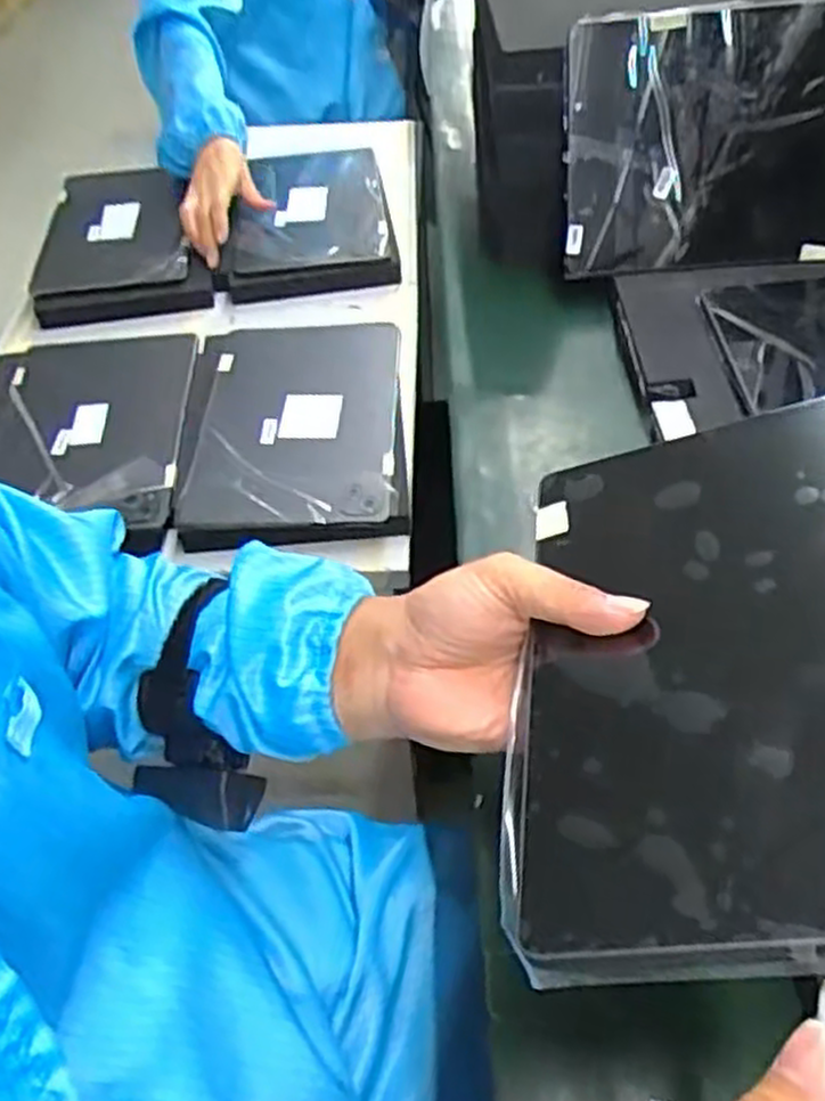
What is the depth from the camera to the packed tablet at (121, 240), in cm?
96.0
